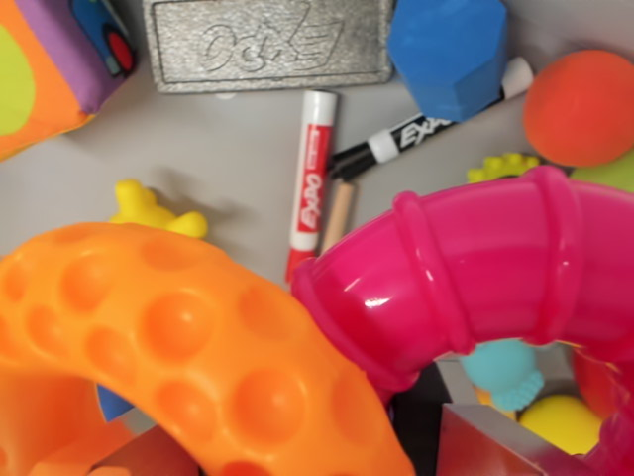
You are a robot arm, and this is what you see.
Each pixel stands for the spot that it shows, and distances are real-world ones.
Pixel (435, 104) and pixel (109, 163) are 19.4 centimetres apart.
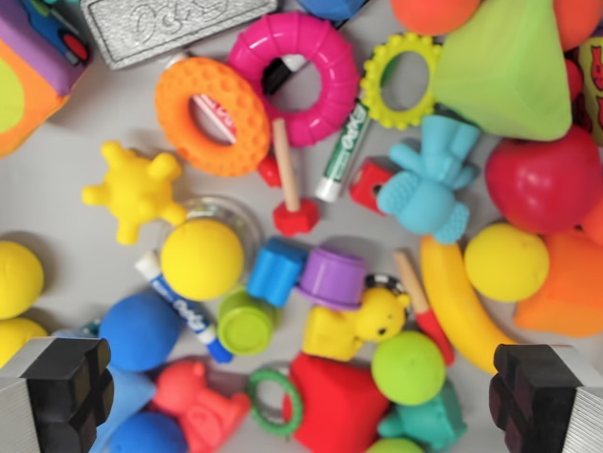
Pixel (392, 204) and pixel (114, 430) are 29.9 centimetres apart.
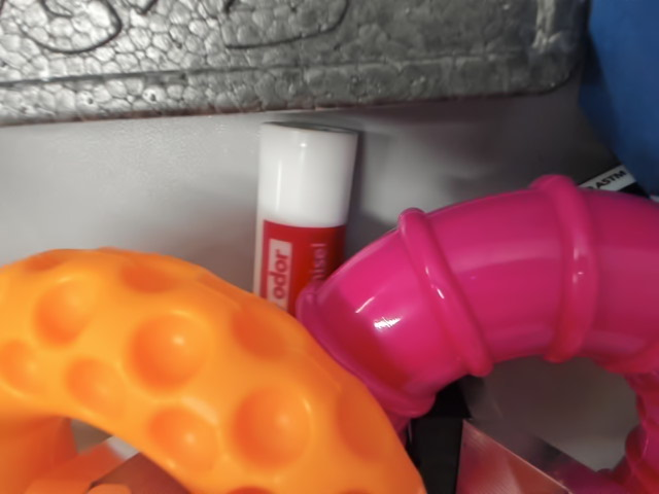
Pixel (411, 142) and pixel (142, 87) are 5.2 centimetres apart.
